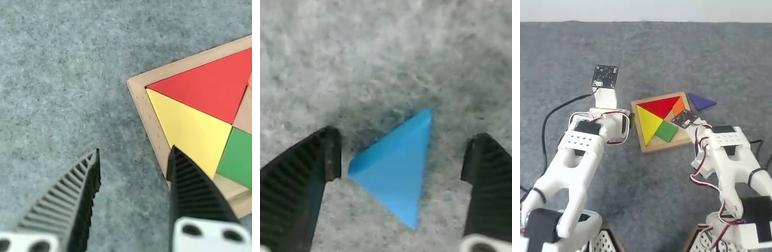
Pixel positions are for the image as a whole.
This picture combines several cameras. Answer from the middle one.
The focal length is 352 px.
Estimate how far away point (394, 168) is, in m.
0.125
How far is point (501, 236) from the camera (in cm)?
7.9
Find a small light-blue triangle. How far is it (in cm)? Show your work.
Position in the image: (397, 169)
Edges: (352, 159), (424, 169)
Span in pixels = √((424 − 352)² + (169 − 159)²) = 73 px
True span ≈ 2.6 cm
Distance = focal length × true span ÷ span in pixels = 352 × 2.6 ÷ 73 = 12.5 cm
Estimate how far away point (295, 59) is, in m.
0.112
